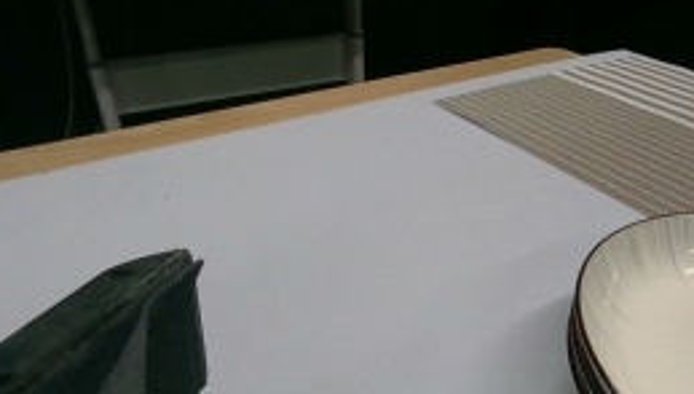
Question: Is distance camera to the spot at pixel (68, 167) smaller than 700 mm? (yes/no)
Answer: Yes.

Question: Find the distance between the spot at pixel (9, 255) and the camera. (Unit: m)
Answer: 0.334 m.

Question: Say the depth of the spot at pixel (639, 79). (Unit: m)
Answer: 0.563 m.

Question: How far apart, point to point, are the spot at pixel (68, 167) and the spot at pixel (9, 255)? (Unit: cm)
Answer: 11.4 cm.

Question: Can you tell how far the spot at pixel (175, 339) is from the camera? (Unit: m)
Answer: 0.084 m.

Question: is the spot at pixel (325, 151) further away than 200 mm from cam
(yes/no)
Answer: Yes.

